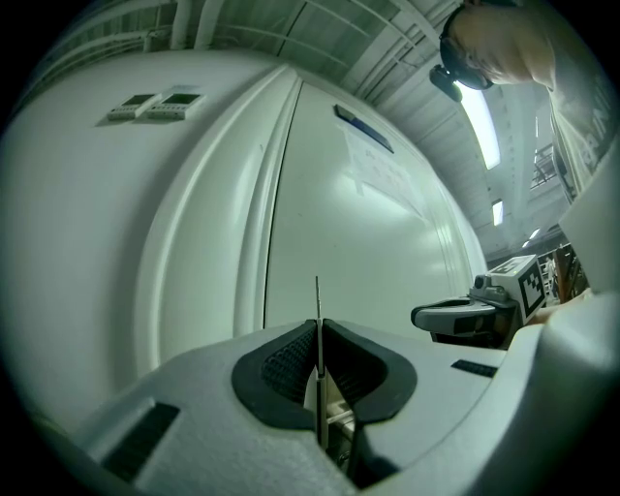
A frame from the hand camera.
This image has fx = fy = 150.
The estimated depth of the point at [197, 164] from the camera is 4.6 in.
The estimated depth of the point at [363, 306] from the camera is 7.6 in.
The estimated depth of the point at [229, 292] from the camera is 4.6 in.
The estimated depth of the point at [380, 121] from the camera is 24.8 in.
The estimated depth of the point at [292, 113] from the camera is 10.6 in.
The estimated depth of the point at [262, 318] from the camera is 5.2 in.
